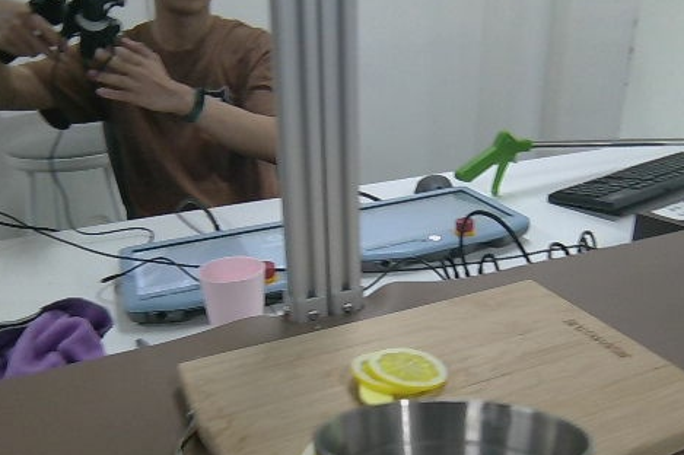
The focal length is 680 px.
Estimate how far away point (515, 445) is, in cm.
16.3
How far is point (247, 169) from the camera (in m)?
1.529
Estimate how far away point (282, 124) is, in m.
0.528
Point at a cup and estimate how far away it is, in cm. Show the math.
Position in the image: (232, 280)
Edges: (203, 294), (265, 282)
Size in the image = sqrt((265 - 203)**2 + (294 - 282)**2) = 63 px
True size ~ 6.9 cm
Distance from the camera = focal length * true size / size in the image = 680 * 6.9 / 63 = 74.5 cm
